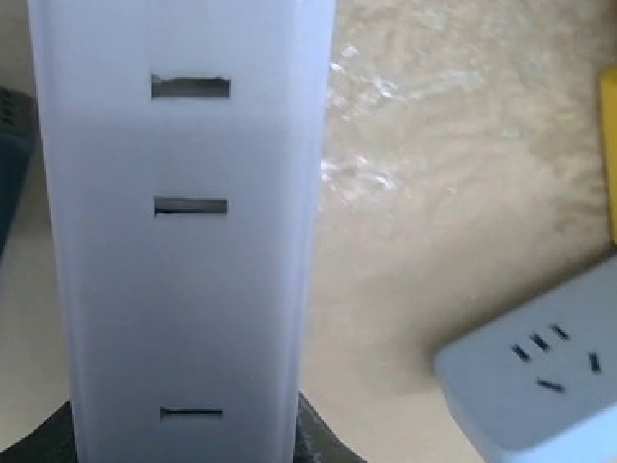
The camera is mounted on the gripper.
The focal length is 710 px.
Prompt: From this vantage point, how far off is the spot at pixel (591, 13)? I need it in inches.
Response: 7.4

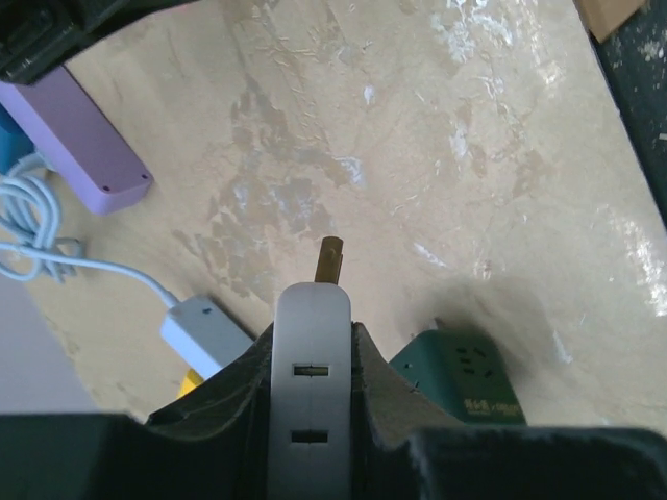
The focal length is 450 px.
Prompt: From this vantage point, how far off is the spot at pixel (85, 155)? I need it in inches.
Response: 14.2

